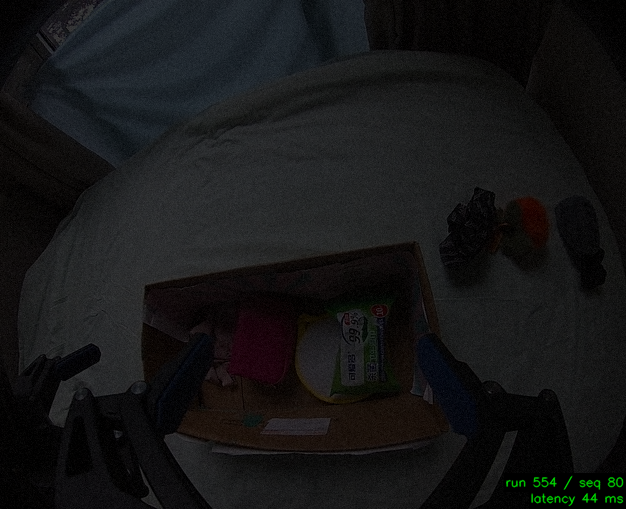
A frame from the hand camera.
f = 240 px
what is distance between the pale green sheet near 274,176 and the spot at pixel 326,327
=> 252 millimeters
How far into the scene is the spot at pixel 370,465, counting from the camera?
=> 210 millimeters
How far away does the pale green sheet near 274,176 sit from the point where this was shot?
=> 370 millimeters
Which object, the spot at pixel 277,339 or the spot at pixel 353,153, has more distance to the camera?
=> the spot at pixel 353,153
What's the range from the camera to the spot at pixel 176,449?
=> 266 millimeters
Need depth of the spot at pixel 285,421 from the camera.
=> 213 millimeters
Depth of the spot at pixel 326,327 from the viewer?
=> 265 millimeters
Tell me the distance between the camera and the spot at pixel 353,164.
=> 339 millimeters
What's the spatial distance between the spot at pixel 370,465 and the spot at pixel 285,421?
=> 125 millimeters
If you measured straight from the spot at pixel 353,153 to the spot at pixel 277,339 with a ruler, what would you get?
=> 293 millimeters
